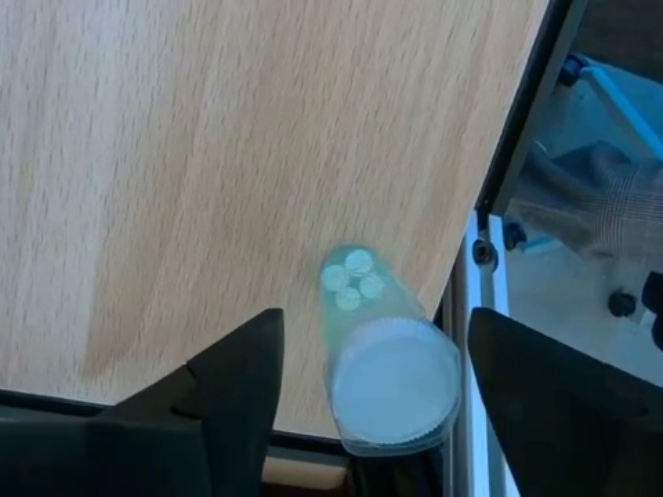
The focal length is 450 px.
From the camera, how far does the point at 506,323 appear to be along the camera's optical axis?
0.091 m

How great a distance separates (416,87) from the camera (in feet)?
0.444

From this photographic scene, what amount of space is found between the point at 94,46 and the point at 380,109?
0.270ft

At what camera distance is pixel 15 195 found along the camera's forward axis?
0.132 metres

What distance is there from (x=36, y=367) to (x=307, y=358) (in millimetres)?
93

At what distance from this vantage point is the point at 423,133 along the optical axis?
0.460ft

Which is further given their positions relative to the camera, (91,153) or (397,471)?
(397,471)

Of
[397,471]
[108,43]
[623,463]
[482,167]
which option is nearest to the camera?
[623,463]

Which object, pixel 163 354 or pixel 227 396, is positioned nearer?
pixel 227 396

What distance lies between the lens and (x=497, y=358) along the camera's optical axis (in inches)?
3.30

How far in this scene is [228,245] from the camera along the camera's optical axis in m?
0.145

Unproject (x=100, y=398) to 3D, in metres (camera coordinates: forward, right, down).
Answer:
(0.158, -0.083, 0.054)

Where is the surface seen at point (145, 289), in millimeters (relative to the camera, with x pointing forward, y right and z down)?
(147, -61, 13)

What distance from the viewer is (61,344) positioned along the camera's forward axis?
15.0 centimetres

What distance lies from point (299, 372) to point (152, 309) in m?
0.056

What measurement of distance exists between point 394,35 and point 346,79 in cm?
1.9

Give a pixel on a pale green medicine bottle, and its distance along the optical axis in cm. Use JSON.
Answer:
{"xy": [373, 351], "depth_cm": 9.2}

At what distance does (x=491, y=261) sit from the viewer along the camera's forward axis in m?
0.186
